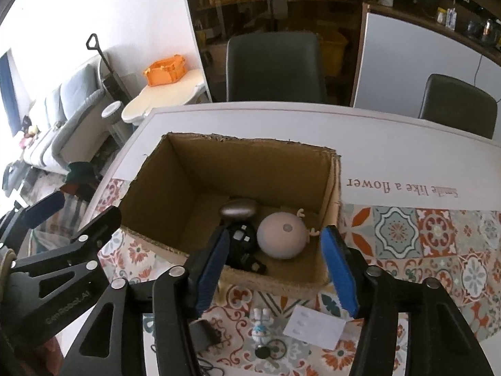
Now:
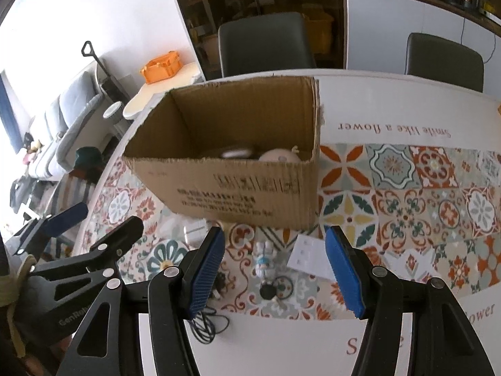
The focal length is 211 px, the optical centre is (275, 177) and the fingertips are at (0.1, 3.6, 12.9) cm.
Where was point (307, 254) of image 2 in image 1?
[303, 324]
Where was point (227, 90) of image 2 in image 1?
[234, 147]
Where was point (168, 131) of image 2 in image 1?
[164, 181]
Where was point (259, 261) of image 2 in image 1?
[256, 328]
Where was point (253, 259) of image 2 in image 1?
[249, 322]
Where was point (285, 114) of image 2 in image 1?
[296, 181]
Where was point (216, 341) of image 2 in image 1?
out of view
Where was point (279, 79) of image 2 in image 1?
[295, 146]
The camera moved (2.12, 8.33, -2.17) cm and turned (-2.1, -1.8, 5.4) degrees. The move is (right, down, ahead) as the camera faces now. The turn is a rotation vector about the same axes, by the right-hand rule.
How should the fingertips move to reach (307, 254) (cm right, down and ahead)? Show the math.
Match in image 1: (303, 324)
Lens distortion: too large to triangulate
Depth: about 25.4 cm
Right of the camera: about 4.0 cm
Down from the camera: about 9.8 cm
Offset = (right, down, depth) - fingertips = (4.0, 9.8, 25.4) - (0.1, 3.6, 12.9) = (3.9, 6.2, 12.5) cm
Is that point where the fingertips would close? no
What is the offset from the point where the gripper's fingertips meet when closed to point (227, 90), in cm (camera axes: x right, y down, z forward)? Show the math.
Match in image 1: (234, 147)
Lens distortion: too large to triangulate
Depth: about 27.7 cm
Right of the camera: about -6.8 cm
Down from the camera: about -12.3 cm
Offset = (right, down, depth) - fingertips = (-6.8, -12.3, 27.7) - (0.1, 3.6, 12.9) = (-6.9, -15.9, 14.8) cm
Is that point where the fingertips would close? no
